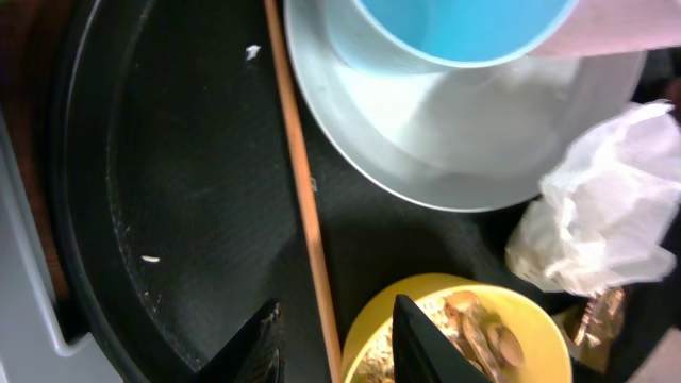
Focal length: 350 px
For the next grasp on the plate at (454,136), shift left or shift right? For the plate at (454,136), it's right.
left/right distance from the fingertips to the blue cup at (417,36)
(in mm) For the blue cup at (417,36): 40 millimeters right.
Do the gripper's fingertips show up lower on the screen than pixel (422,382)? No.
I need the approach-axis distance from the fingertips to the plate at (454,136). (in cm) 11.4 centimeters forward.
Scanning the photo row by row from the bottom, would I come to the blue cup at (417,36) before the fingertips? No.
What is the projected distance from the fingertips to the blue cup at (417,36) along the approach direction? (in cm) 12.3 centimeters from the fingertips.
